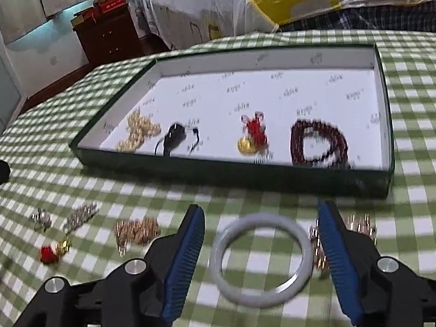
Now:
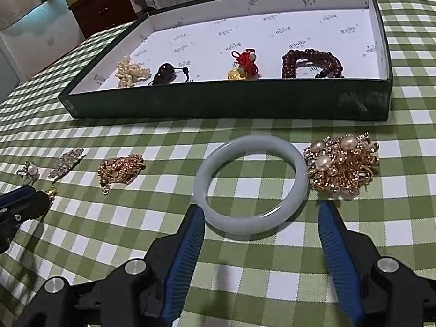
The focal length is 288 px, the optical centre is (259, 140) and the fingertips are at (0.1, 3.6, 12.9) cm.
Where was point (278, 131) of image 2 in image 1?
[286, 207]
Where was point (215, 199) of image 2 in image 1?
[228, 271]
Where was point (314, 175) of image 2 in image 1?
[317, 257]
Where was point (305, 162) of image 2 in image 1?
[310, 243]
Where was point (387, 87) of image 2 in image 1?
[388, 174]
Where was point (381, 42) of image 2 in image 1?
[384, 113]
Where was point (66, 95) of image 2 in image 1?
[76, 145]
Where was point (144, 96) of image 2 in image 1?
[156, 163]
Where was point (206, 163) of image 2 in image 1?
[219, 237]
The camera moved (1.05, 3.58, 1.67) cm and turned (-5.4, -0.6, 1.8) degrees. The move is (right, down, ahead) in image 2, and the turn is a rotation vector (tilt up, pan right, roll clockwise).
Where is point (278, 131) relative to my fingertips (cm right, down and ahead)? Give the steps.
Same point in image 1: (286, 207)
Lens distortion: small
Without the rotation = (286, 207) rotated by (5.4, 0.6, -1.8) degrees = (290, 178)
Parallax in y = 178 - 131 = 47 px
Pixels from centre = 178 - 140 = 38 px
Depth = (focal length * move down - pixels from centre * move ahead) / parallax = (288 * 3.58 - 38 * 1.67) / 47 = (1031.04 - 63.46) / 47 = 967.58 / 47 = 20.6 cm
Right of the camera = (x - centre x) * depth / focal length = (278 - 259) * 20.6 / 288 = 1.4 cm
Down from the camera = (y - centre y) * depth / focal length = (131 - 140) * 20.6 / 288 = -0.6 cm
From the fingertips = (right, down, depth) - fingertips = (1.4, -0.6, 20.6) - (0.1, 3.6, 12.9) = (1.3, -4.2, 7.7) cm
Would closing now pinch that exact spot? no
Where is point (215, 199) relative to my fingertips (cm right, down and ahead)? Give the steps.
Same point in image 1: (228, 271)
Lens distortion: too large to triangulate
Depth by eye ≈ 17.0 cm
Right of the camera = (x - centre x) * depth / focal length = (215 - 259) * 17.0 / 288 = -2.6 cm
Down from the camera = (y - centre y) * depth / focal length = (199 - 140) * 17.0 / 288 = 3.5 cm
From the fingertips = (right, down, depth) - fingertips = (-2.6, 3.5, 17.0) - (0.1, 3.6, 12.9) = (-2.7, -0.1, 4.1) cm
Would closing now pinch that exact spot? no
